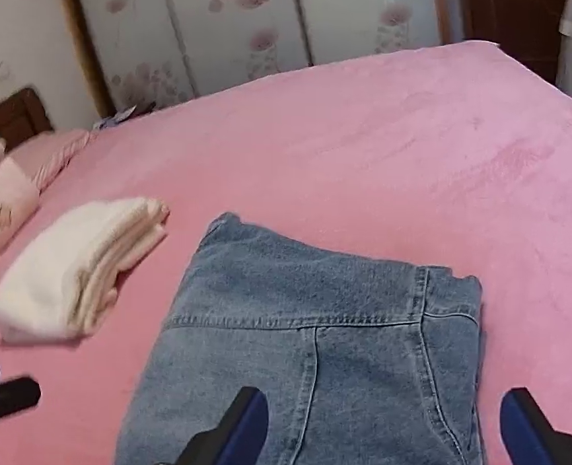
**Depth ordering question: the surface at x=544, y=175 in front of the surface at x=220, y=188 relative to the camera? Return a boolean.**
true

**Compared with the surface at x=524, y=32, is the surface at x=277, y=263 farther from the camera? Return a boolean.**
false

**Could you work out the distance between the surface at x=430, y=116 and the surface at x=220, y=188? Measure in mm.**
415 mm

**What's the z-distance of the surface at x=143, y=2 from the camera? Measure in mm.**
2011 mm

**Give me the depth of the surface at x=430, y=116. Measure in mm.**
728 mm

